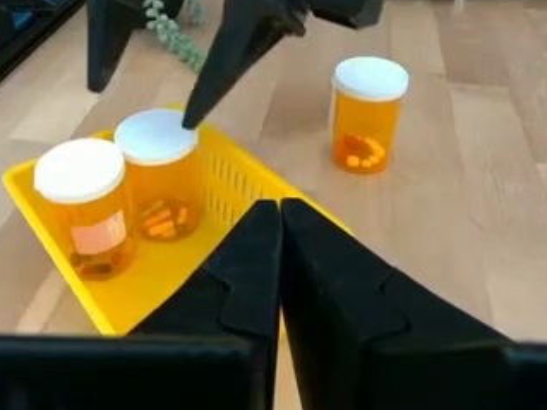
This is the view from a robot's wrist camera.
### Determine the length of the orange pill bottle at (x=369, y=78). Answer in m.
Around 0.076 metres, longest side.

